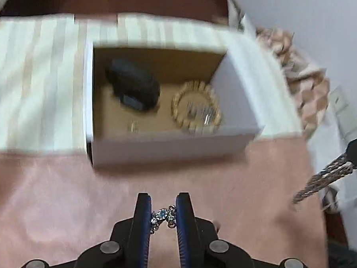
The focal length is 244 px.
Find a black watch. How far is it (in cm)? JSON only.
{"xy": [134, 86], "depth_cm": 27.0}
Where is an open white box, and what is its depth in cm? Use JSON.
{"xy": [172, 148], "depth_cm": 24.2}
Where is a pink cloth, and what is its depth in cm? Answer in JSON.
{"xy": [21, 216], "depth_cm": 20.9}
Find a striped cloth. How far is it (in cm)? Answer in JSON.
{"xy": [9, 89], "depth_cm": 26.6}
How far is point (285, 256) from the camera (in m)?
0.254
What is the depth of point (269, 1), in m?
0.984
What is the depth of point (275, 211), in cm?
28.0
